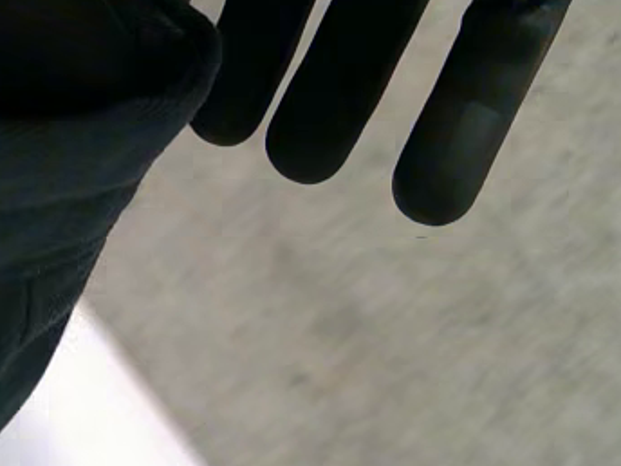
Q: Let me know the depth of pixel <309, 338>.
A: roughly 57.0 cm
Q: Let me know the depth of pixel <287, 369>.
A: roughly 57.3 cm
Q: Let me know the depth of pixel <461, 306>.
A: roughly 56.5 cm
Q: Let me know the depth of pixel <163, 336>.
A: roughly 57.2 cm
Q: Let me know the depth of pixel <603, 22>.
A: roughly 54.4 cm
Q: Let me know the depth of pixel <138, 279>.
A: roughly 56.8 cm
